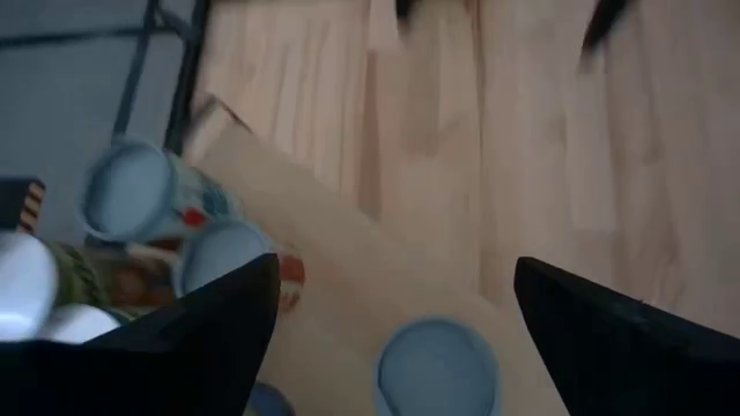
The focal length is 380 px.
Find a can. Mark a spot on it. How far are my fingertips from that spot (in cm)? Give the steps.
Where the fingertips would meet: pixel (407, 276), depth ≈ 11.0 cm
Can: pixel (153, 200), depth ≈ 21.5 cm
Ahead = object depth - fingertip depth = 21.5 - 11.0 = 10.5 cm
Right of the fingertips ≈ -13.7 cm
Down from the fingertips ≈ -2.5 cm
Distance = √(ahead² + right² + down²) = √(10.5² + (-13.7)² + (-2.5)²) = 17.4 cm
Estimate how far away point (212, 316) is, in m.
0.067
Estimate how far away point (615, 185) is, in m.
0.386
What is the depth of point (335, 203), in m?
0.280
